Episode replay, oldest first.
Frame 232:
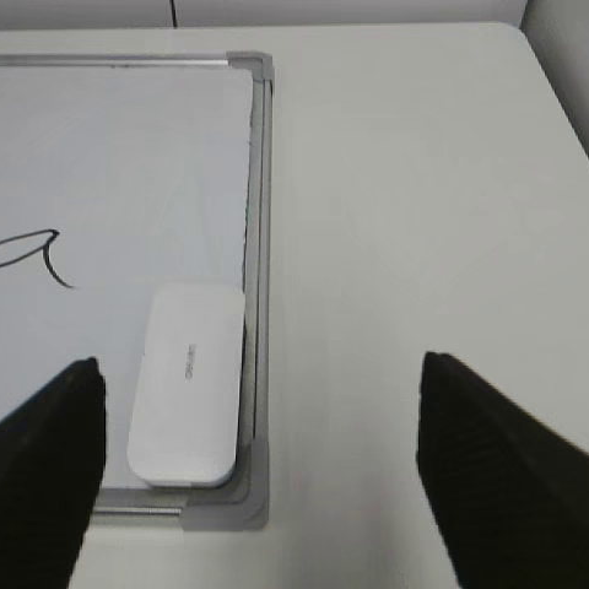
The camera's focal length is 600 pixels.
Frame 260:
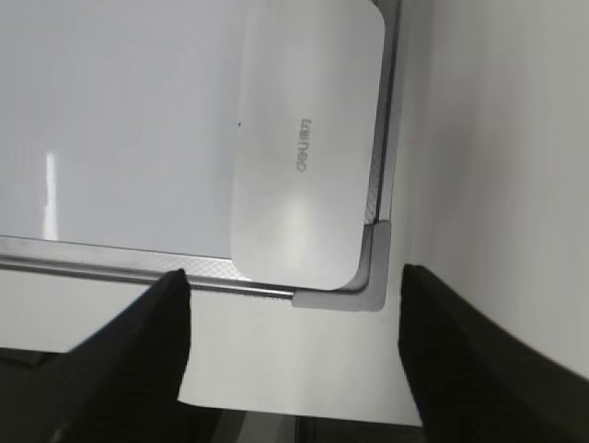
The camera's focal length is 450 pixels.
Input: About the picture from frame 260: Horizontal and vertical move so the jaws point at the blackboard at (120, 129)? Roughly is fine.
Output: Left 9 centimeters, up 1 centimeter
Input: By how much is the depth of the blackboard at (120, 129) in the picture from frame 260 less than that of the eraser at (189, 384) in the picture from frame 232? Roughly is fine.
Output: 11 centimeters
